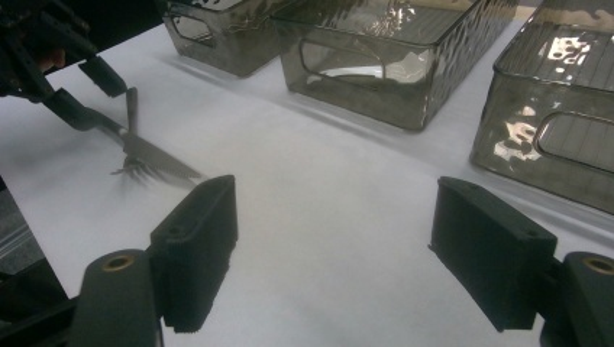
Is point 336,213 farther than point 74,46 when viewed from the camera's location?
No

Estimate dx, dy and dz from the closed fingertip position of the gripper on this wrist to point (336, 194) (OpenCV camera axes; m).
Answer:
(0.013, 0.009, 0.117)

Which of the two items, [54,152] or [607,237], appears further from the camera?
[54,152]

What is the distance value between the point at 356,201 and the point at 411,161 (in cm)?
5.7

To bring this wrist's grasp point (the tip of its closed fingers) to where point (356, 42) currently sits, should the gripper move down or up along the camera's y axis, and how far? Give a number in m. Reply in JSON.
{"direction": "up", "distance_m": 0.105}

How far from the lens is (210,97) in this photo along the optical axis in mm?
345

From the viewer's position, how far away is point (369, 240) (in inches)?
7.91

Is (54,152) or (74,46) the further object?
(54,152)

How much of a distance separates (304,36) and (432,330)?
233mm

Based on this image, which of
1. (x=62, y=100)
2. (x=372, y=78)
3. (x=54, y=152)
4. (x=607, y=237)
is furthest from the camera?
(x=54, y=152)

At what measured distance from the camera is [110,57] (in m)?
0.455

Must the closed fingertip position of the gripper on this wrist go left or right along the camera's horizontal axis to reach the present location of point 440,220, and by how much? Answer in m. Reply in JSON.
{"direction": "right", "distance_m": 0.033}

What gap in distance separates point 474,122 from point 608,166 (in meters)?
0.102

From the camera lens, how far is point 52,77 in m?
0.435

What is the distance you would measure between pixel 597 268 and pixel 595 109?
14.2 cm

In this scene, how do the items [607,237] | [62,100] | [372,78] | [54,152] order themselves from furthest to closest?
[54,152] → [62,100] → [372,78] → [607,237]

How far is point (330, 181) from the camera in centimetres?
23.8

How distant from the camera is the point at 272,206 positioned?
230 mm

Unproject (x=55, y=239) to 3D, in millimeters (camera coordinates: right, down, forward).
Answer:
(-190, 50, 236)

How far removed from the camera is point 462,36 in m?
0.245

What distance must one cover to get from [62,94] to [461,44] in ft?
1.116

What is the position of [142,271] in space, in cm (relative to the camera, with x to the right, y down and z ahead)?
(-3.2, 1.9, 6.1)

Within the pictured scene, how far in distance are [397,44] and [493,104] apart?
0.244ft

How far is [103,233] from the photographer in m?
0.234

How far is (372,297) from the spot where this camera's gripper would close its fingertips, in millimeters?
94

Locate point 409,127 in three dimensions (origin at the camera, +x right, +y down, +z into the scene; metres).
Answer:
(0.085, -0.038, 0.261)

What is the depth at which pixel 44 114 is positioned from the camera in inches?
14.45
